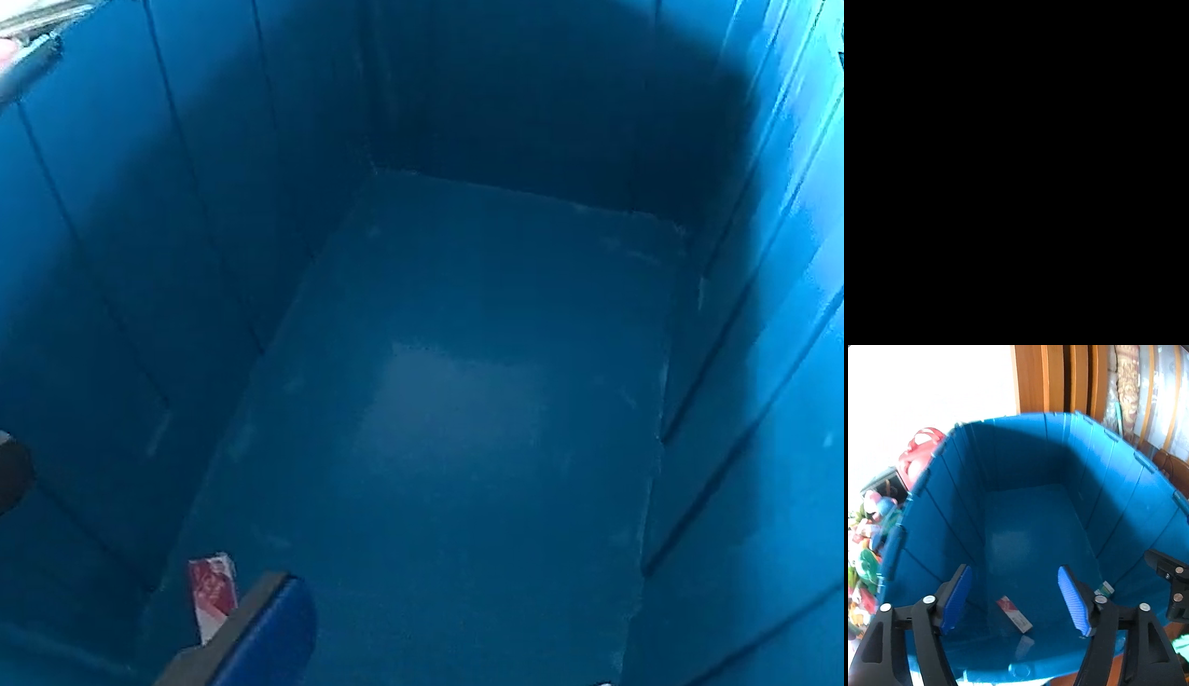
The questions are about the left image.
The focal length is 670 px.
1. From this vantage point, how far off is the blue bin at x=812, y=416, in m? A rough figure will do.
0.20 metres
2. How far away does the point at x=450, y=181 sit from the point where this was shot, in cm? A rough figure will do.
64 centimetres
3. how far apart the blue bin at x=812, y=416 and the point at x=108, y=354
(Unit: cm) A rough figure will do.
36 centimetres
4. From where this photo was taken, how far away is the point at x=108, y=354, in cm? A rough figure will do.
36 centimetres
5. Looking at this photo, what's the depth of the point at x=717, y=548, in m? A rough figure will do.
0.26 metres
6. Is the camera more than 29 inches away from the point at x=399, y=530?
no
